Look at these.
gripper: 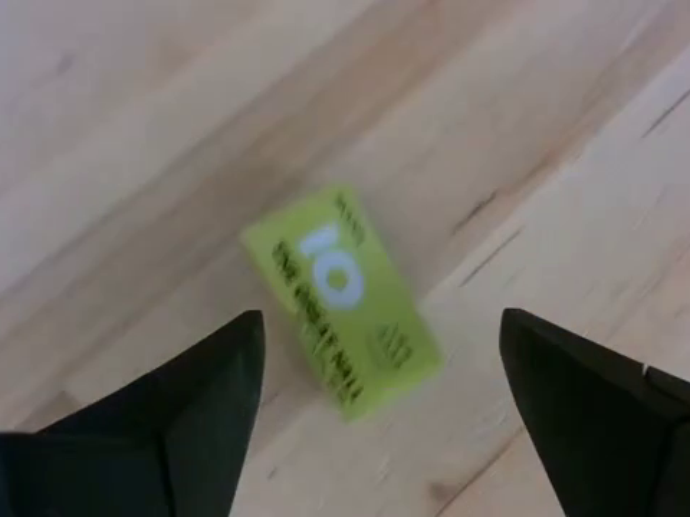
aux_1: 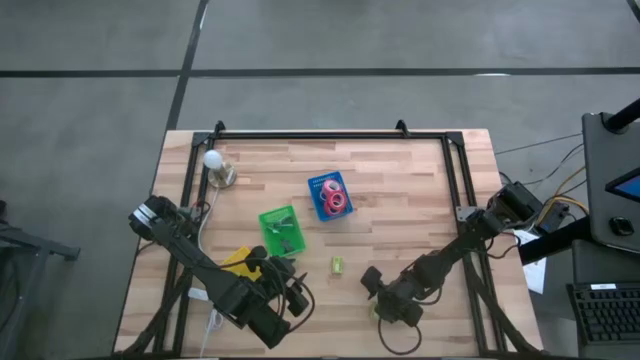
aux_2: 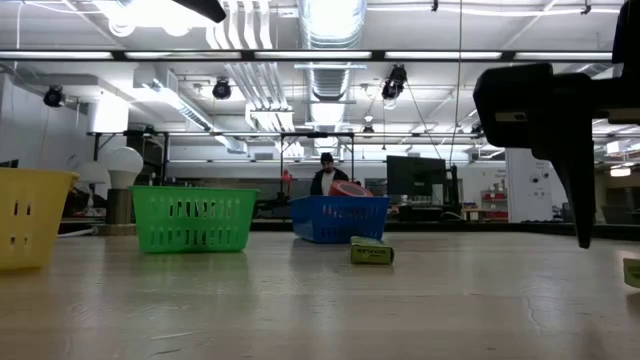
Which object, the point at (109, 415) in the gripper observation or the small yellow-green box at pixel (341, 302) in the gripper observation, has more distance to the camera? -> the small yellow-green box at pixel (341, 302) in the gripper observation
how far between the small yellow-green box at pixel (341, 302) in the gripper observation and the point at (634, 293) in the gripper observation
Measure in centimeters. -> 9.1 centimeters
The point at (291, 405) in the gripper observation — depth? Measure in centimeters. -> 12.2 centimeters
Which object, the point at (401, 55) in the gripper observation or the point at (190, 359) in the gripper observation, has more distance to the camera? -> the point at (401, 55) in the gripper observation
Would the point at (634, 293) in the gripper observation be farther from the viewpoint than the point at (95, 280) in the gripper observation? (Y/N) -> Y
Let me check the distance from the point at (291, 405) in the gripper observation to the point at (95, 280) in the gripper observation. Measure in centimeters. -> 5.9 centimeters
